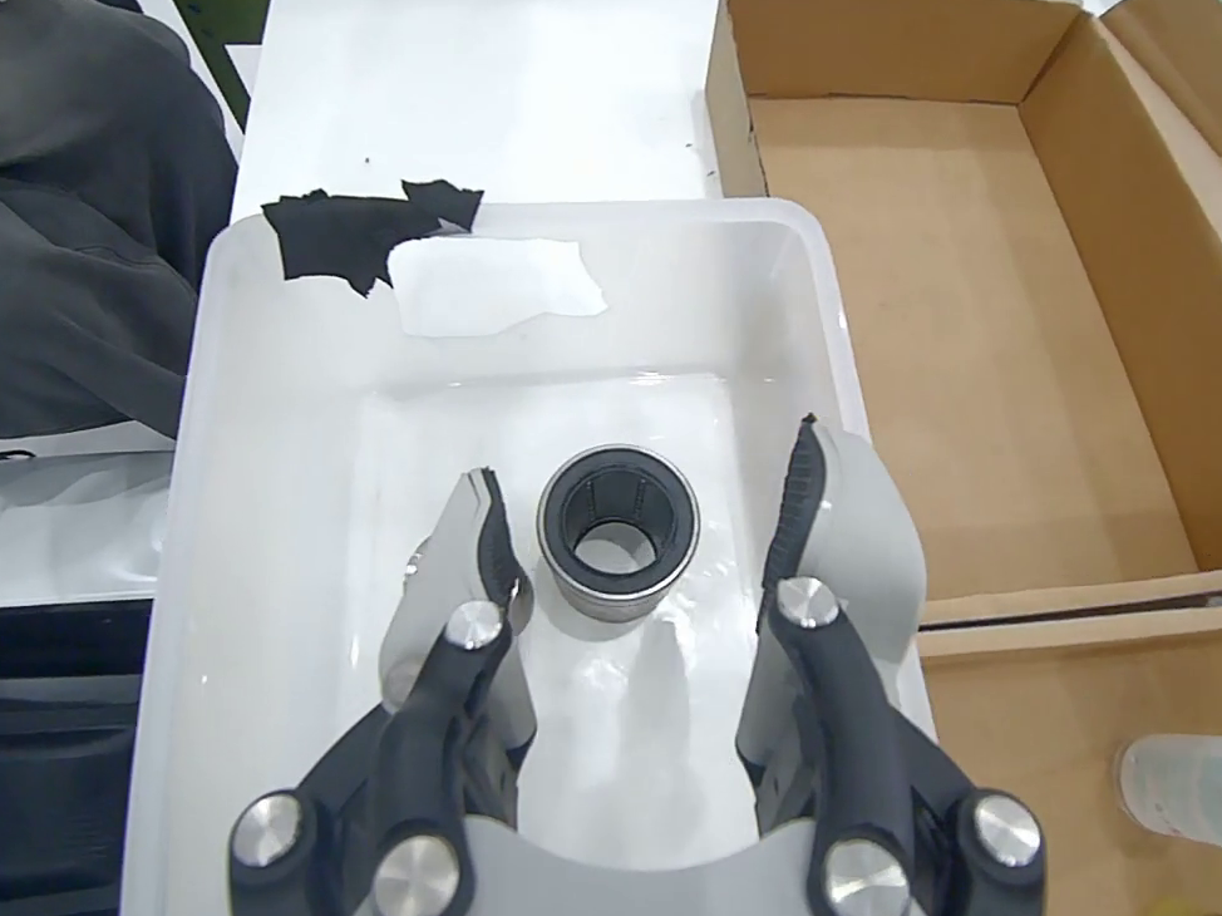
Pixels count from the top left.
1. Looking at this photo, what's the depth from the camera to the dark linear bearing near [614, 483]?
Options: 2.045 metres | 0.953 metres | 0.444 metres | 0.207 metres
0.207 metres
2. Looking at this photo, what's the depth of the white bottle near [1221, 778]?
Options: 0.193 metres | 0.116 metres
0.193 metres
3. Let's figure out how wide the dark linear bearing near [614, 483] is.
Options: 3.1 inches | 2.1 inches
2.1 inches
